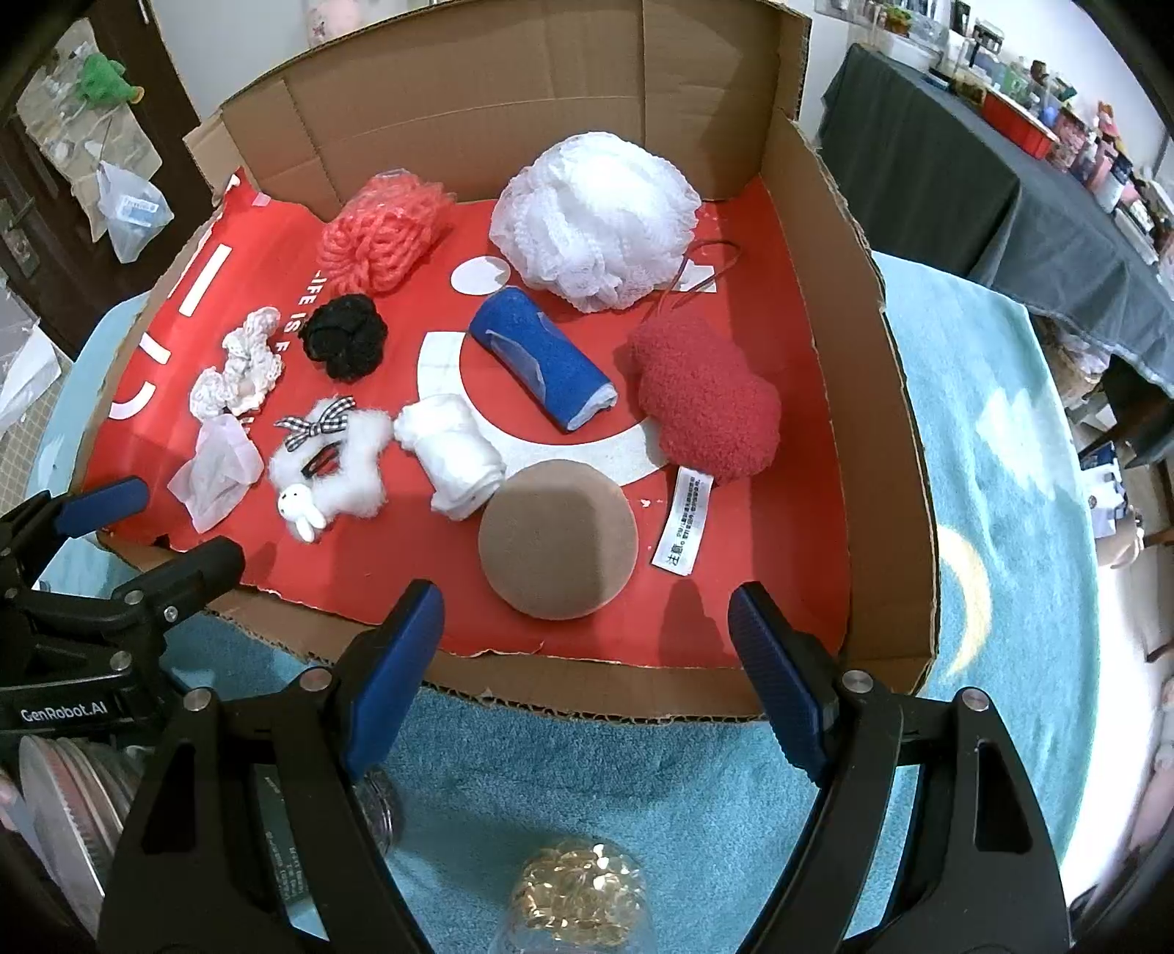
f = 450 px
- Suppose each object is pasted where the other one was. Is the black scrunchie now to the left or right of the blue roll? Answer in JSON.
- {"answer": "right"}
- With a horizontal ruler's zero at the left edge of the photo, which has the larger reading, the black scrunchie or the blue roll? Answer in JSON.
- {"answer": "the blue roll"}
